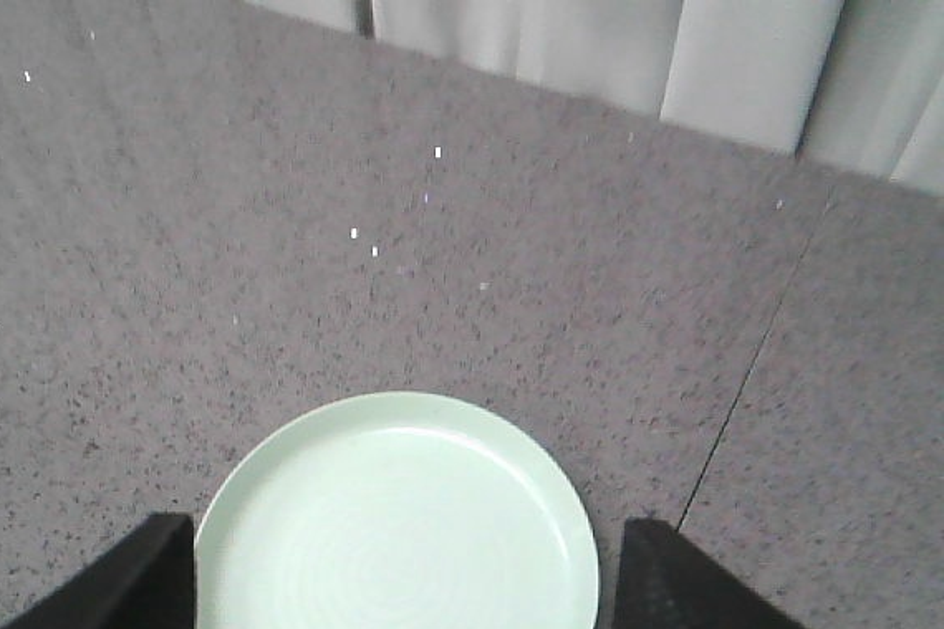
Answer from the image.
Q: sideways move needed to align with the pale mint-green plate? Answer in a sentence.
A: The left/right displacement of the pale mint-green plate relative to the tool tip is 0.4 cm to the left.
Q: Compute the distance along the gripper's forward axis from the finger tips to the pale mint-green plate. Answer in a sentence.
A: Looking down the gripper's axis, the fingertips are behind the pale mint-green plate by 23.9 cm.
